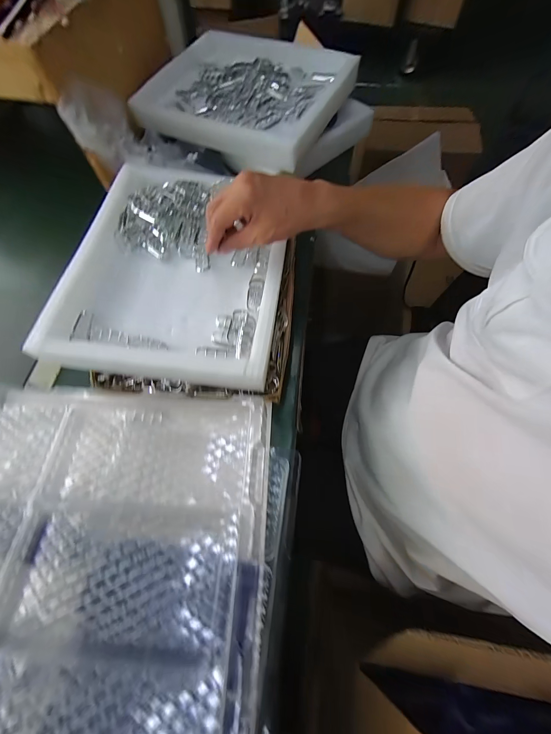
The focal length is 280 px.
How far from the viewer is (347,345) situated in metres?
0.94

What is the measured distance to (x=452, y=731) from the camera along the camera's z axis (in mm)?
422

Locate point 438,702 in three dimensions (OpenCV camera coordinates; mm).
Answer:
(261, 537, 444)

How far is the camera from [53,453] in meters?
0.30

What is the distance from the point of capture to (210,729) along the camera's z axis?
8.24 inches

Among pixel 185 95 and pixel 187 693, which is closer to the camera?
pixel 187 693

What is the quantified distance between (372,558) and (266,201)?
49.9cm

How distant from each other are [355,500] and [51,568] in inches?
14.64

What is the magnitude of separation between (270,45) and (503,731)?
125.9 centimetres

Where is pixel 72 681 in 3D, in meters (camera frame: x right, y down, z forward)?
(-0.161, 0.250, 0.220)

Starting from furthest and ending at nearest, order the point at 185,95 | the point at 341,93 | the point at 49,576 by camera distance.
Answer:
the point at 185,95
the point at 341,93
the point at 49,576

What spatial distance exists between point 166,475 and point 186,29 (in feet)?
3.27

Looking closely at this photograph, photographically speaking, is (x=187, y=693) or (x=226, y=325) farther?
(x=226, y=325)

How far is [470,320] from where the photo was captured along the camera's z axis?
28.3 centimetres

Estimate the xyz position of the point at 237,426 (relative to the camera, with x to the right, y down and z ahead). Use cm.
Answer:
(-4.3, 6.7, 31.3)

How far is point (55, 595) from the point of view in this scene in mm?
243

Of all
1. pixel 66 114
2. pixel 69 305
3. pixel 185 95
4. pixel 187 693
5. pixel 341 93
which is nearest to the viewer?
pixel 187 693

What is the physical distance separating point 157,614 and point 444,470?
0.30m

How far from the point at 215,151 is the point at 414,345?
0.51 m

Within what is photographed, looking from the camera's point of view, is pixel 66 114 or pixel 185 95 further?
pixel 185 95

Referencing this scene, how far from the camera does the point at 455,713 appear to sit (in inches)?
17.12

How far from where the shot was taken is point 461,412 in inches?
11.04

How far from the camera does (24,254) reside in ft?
2.41
